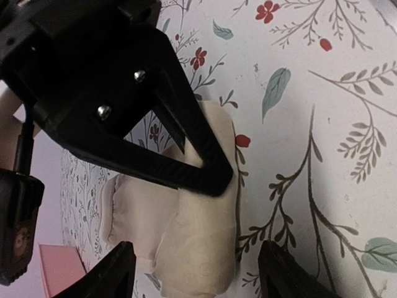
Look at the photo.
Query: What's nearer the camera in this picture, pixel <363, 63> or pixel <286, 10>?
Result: pixel <363, 63>
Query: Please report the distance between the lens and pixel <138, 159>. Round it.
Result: approx. 3 inches
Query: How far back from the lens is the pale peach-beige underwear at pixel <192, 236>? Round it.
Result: approx. 4 inches
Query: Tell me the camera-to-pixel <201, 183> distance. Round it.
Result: approx. 4 inches
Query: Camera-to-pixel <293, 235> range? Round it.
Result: approx. 3 inches
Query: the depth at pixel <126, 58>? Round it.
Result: approx. 3 inches
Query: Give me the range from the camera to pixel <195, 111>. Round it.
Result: approx. 4 inches
